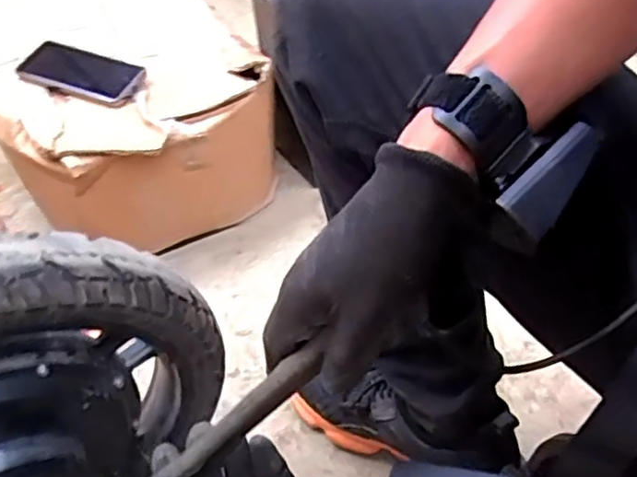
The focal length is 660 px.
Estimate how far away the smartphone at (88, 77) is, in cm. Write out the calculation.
Opposite edges: (25, 58), (139, 89)
True size parallel to the image plane ≈ 16.2 cm
Apparent size = sqrt((139 - 25)^2 + (89 - 58)^2) = 118 px
Depth = focal length * true size / apparent size = 660 * 16.2 / 118 = 90.6 cm
